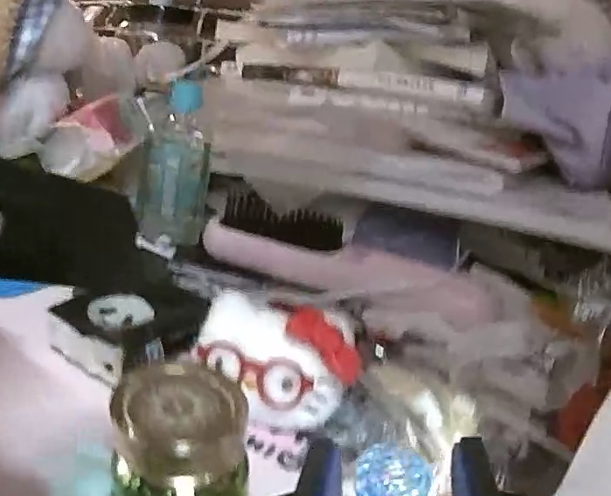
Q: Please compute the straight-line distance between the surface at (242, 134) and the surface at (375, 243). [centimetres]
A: About 13.7cm
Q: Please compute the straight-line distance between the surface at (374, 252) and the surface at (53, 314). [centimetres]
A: About 19.8cm
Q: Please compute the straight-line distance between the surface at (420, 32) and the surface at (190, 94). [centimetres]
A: About 18.0cm
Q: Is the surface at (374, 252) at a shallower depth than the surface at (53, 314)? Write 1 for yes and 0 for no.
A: 0
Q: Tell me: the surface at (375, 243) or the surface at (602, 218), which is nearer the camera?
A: The surface at (602, 218)
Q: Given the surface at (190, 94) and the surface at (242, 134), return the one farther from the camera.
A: The surface at (242, 134)
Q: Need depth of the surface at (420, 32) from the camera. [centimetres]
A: About 38.6cm
